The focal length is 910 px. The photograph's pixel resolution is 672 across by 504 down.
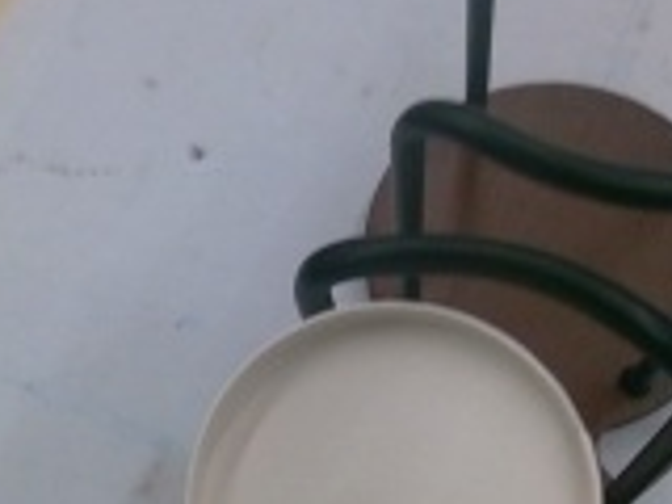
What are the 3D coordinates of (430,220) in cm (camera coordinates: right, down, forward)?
(2.7, -0.9, 27.0)

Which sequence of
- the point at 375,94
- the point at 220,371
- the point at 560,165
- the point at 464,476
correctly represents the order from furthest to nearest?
the point at 375,94 > the point at 220,371 > the point at 560,165 > the point at 464,476

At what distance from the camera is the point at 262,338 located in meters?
0.272

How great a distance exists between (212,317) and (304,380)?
154mm

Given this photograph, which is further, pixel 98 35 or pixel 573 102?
pixel 98 35

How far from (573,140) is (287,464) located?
0.183 m

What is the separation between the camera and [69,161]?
0.995 feet

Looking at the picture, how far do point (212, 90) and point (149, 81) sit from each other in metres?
0.022

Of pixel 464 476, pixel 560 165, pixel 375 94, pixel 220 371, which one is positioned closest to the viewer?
pixel 464 476

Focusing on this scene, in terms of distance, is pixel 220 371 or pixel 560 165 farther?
pixel 220 371

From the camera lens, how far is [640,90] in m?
0.293

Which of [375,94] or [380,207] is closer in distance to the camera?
[380,207]

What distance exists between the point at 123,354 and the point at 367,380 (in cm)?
16.5

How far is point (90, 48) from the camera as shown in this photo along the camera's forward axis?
0.321m

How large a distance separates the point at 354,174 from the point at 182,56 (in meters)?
0.075

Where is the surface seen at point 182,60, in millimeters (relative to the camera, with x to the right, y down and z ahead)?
(-52, -64, 315)

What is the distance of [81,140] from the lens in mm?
306

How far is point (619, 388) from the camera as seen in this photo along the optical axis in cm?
24.5

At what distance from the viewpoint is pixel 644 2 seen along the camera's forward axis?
306 mm

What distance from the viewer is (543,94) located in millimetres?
283

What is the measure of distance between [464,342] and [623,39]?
20.6 centimetres

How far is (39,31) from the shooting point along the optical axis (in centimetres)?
32.6

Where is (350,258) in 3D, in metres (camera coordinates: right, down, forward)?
(0.002, 0.001, 0.146)
